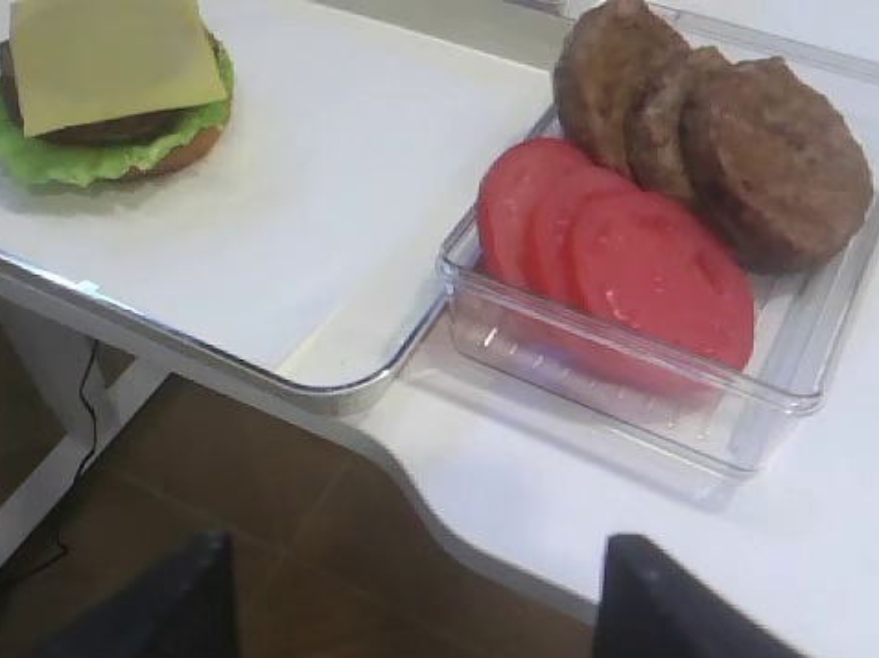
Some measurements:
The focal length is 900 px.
The cheese: how far above or below the gripper axis, as the wrist camera sees it? [cm] Return JSON. Count down as positive.
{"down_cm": -6.6}

Horizontal alignment with the cheese requires moving which way, left or right? Return JSON.
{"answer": "left"}

Ignoring left-right and up-down, how far ahead of the fingers along the tool axis is the cheese? [cm] Return JSON.
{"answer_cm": 31.2}

